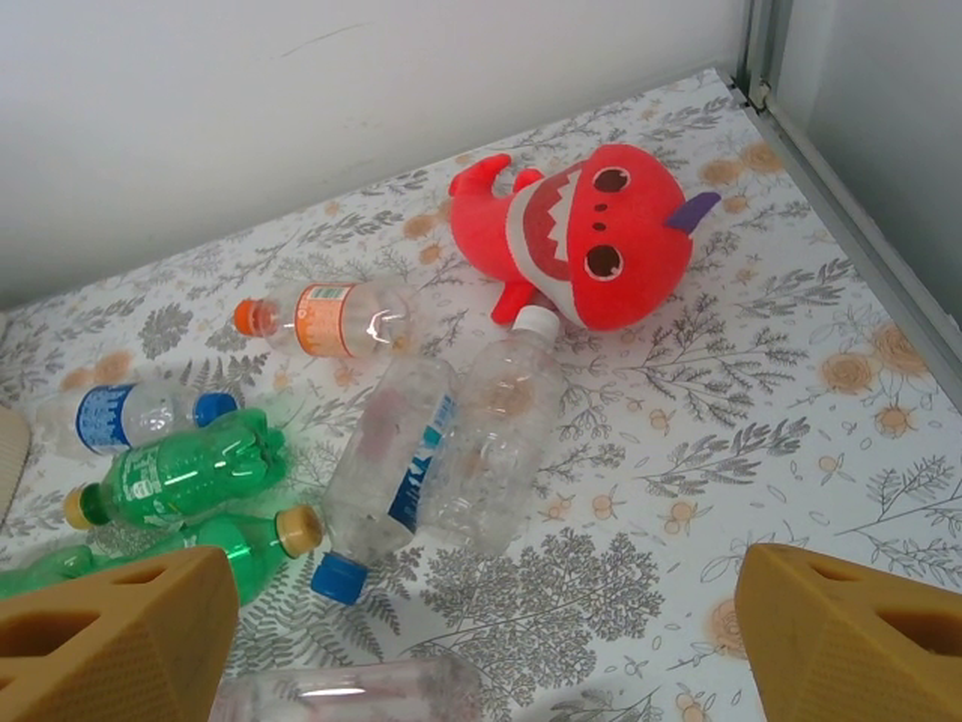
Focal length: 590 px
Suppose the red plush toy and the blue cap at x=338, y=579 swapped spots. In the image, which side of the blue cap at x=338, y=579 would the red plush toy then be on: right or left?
Left.
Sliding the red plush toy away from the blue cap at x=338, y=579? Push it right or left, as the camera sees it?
Right.
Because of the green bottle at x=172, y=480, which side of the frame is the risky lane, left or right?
Left.
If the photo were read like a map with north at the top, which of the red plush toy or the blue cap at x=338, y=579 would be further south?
The blue cap.
